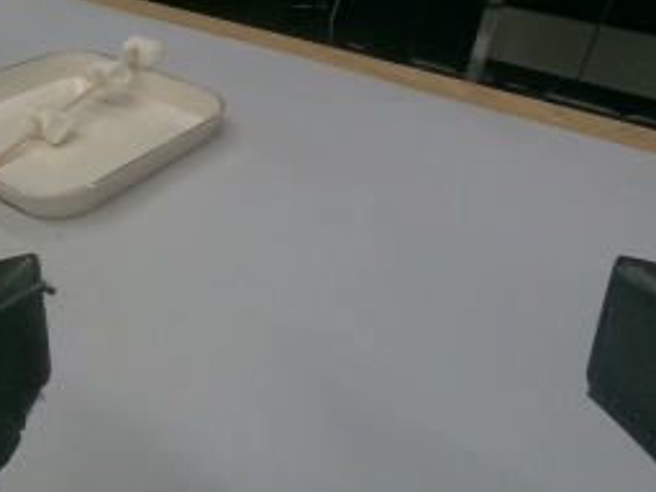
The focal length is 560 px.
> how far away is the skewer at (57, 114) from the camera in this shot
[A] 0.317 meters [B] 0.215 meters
A
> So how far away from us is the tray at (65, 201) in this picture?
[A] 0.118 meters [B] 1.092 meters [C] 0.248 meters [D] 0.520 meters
C
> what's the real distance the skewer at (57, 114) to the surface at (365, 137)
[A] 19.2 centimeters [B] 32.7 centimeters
A
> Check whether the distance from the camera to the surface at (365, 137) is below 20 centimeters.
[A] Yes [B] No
B
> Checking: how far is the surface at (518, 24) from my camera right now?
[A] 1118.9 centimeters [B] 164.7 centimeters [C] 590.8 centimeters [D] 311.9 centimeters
B
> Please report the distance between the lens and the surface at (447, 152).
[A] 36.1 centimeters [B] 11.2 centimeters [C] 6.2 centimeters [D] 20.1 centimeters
A
